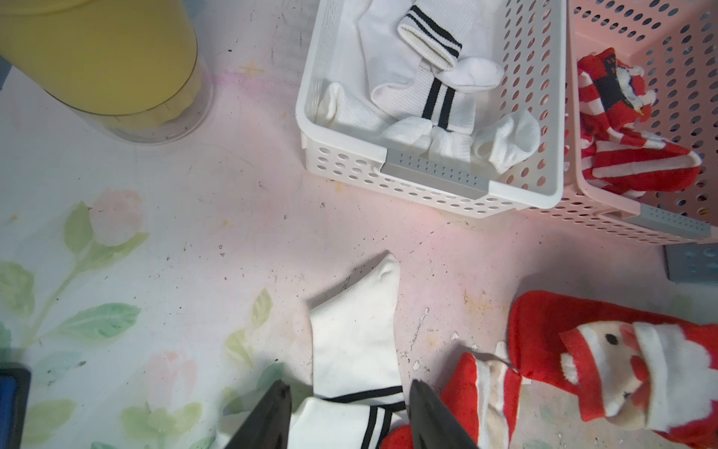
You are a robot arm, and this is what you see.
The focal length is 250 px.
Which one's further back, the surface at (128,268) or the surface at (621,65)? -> My answer is the surface at (621,65).
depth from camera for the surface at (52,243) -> The camera is 196 millimeters from the surface at (52,243).
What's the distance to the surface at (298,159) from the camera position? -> Depth: 247 millimeters.
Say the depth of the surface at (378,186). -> Roughly 240 millimeters from the viewpoint.
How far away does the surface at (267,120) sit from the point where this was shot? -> It's roughly 248 millimeters from the lens.
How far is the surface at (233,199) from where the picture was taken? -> 229 millimeters, roughly.
